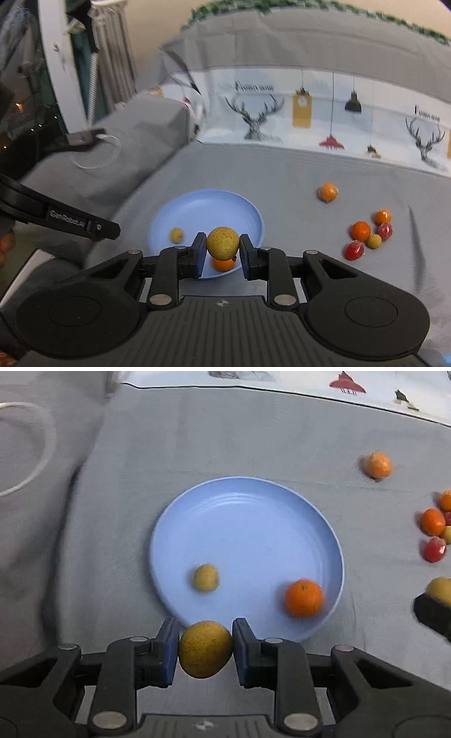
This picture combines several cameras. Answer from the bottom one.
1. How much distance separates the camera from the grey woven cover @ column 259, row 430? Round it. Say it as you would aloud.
Eighteen inches.
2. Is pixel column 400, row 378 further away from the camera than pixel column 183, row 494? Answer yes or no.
Yes.
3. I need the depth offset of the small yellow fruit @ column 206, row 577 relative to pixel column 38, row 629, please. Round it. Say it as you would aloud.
Three inches.
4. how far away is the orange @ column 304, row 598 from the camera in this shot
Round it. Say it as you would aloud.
Twelve inches.
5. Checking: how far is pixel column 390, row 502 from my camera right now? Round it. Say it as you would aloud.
Sixteen inches.
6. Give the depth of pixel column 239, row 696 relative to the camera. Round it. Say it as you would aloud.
Eleven inches.
